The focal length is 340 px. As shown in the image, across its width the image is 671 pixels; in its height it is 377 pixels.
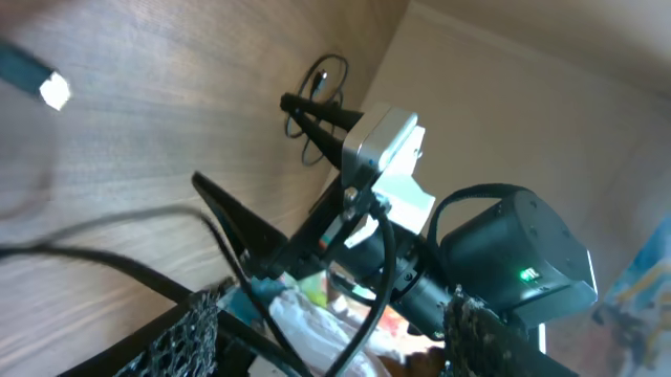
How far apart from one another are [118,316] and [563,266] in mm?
460

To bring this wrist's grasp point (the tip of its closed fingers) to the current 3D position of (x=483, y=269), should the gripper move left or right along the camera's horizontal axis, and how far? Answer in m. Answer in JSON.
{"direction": "right", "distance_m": 0.087}

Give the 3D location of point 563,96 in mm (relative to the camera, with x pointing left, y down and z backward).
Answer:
(-553, -226, -819)

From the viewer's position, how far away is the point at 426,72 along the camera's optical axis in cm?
89.9

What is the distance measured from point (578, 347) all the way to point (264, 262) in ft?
8.95

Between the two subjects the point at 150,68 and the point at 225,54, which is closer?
the point at 150,68

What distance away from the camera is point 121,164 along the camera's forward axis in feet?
0.98

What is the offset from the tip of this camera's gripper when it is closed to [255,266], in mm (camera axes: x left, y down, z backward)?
(47, 12, -105)

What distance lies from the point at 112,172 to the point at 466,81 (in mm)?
830

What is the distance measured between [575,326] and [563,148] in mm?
1914

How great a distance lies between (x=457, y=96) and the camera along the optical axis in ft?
2.90

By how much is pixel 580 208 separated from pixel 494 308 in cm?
80.7

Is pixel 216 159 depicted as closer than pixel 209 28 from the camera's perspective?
No

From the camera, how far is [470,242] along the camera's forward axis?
0.670ft

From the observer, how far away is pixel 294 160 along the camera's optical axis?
68.8cm

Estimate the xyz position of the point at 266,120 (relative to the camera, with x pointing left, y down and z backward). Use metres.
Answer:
(0.102, -0.101, -0.500)

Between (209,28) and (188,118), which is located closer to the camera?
(209,28)

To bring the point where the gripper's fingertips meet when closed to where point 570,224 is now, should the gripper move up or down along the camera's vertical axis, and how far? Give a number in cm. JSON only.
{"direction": "down", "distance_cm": 5.4}

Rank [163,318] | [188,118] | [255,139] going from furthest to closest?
[255,139]
[188,118]
[163,318]

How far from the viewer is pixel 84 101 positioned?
241 millimetres

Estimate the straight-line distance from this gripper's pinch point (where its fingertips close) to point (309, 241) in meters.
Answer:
0.11

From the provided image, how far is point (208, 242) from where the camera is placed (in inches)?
20.55

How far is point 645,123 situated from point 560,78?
0.21m

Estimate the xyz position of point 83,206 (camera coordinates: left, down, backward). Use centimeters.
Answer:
(21.3, 1.4, -28.3)

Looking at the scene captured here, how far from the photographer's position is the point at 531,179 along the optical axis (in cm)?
85.8

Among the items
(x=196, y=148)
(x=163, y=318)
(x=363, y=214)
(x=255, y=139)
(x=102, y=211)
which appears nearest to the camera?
(x=163, y=318)

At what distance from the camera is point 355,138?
16.9 cm
